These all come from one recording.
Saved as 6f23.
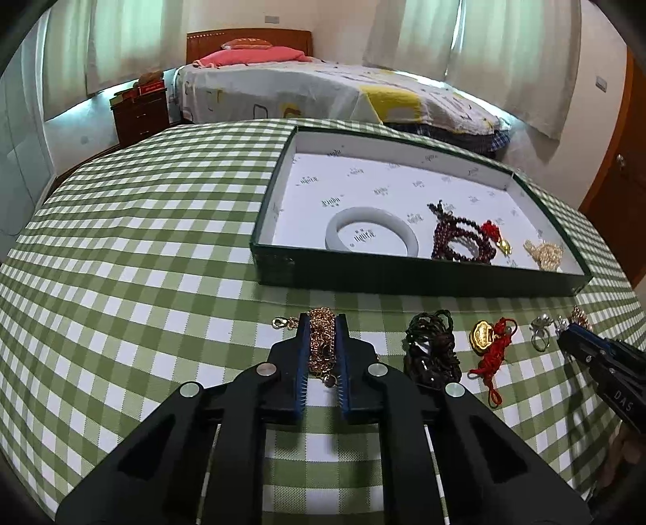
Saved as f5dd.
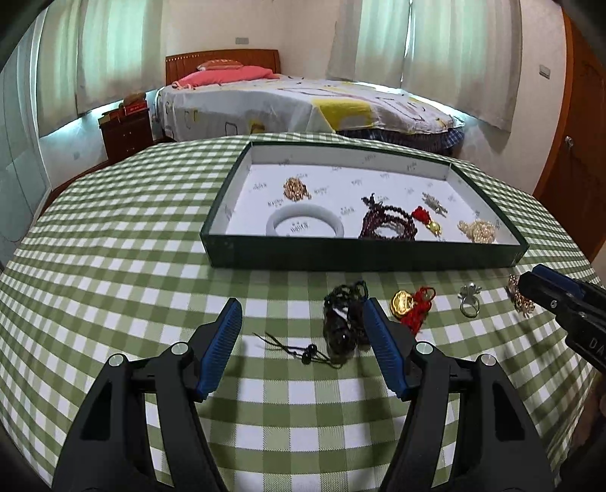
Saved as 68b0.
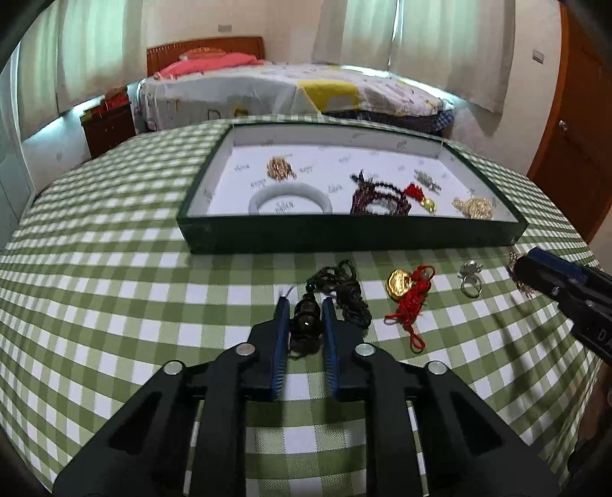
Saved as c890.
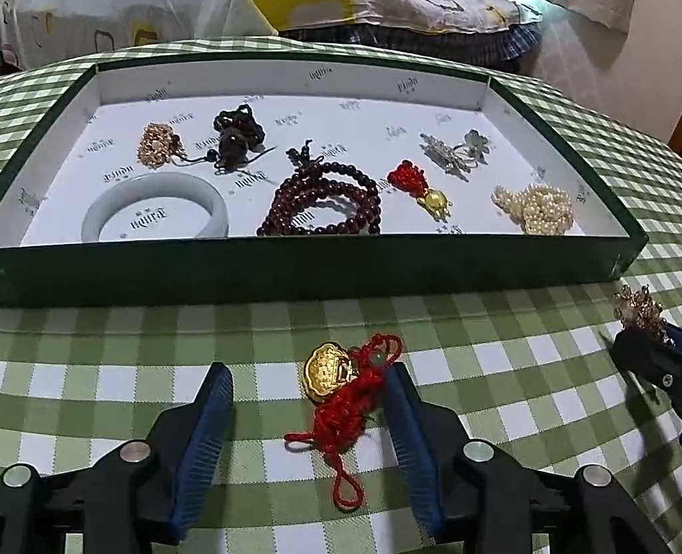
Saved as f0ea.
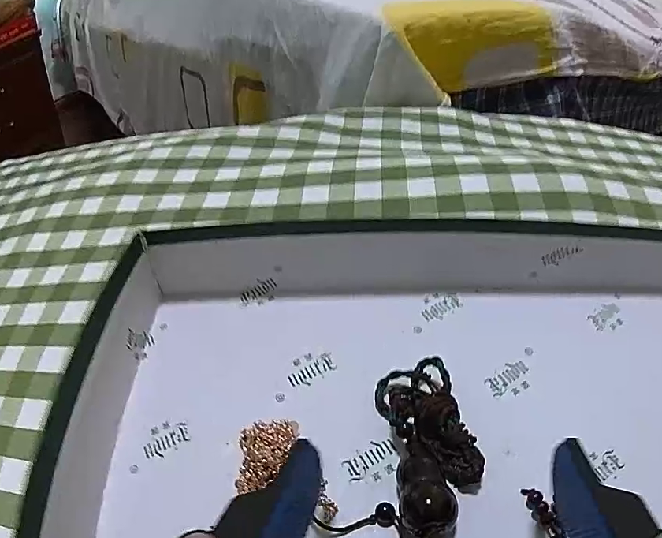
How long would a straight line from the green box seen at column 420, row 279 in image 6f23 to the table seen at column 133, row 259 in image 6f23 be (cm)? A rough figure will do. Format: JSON {"value_cm": 21}
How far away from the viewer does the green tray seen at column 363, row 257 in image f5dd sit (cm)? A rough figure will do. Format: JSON {"value_cm": 17}
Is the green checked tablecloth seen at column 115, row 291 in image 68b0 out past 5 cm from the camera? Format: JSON {"value": true}
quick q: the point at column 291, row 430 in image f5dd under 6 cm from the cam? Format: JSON {"value": false}
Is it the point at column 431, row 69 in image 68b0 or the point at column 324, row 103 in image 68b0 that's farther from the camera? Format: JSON {"value": "point at column 431, row 69 in image 68b0"}
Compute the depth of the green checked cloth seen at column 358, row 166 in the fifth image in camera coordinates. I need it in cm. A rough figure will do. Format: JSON {"value_cm": 29}
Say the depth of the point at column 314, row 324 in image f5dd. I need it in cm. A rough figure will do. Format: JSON {"value_cm": 15}
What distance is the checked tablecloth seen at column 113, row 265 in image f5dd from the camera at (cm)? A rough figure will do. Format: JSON {"value_cm": 17}
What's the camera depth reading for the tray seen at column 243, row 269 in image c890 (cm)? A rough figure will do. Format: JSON {"value_cm": 14}
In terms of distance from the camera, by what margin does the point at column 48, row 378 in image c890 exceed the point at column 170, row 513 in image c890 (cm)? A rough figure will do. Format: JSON {"value_cm": 6}
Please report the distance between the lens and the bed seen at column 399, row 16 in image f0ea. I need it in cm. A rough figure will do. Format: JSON {"value_cm": 37}
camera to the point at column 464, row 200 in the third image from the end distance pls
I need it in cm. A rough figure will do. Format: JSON {"value_cm": 22}
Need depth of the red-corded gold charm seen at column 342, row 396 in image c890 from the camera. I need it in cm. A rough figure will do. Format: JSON {"value_cm": 13}
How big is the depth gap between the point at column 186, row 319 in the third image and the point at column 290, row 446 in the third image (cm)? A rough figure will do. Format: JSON {"value_cm": 4}
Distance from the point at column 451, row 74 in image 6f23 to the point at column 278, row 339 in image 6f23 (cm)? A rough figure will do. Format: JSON {"value_cm": 198}
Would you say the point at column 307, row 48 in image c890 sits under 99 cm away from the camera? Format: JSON {"value": true}
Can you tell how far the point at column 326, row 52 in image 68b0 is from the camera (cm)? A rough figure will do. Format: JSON {"value_cm": 157}
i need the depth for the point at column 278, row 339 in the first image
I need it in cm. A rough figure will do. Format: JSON {"value_cm": 13}
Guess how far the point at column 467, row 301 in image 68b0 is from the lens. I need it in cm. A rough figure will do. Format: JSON {"value_cm": 14}
